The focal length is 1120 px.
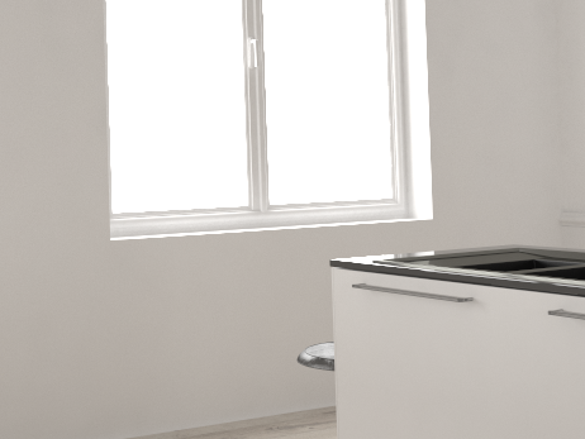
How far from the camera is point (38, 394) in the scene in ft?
14.7

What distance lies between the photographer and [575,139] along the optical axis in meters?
6.03

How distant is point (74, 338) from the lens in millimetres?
4576

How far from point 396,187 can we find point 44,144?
198 centimetres

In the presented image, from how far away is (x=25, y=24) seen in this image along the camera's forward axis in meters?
4.41

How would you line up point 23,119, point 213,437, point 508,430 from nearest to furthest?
point 508,430, point 23,119, point 213,437

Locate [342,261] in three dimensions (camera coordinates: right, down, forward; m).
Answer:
(0.12, 0.10, 2.83)

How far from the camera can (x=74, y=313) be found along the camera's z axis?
15.0ft

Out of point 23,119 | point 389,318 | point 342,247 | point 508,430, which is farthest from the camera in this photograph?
point 342,247

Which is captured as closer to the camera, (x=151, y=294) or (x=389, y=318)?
(x=389, y=318)

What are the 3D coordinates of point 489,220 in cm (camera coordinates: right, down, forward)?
(99, 0, 584)

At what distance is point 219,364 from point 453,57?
1.97m

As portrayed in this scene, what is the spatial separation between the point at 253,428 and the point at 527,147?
218 cm

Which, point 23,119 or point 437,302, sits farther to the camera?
point 23,119

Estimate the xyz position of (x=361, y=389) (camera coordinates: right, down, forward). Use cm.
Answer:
(16, 41, 280)

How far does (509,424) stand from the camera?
7.86ft

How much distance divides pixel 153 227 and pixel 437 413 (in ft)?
8.52

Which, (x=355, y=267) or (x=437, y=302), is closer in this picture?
(x=437, y=302)

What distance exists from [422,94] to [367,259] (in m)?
2.92

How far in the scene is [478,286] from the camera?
8.01ft

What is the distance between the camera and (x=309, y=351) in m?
3.36

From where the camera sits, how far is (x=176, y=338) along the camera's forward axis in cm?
485

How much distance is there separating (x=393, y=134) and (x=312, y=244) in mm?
833
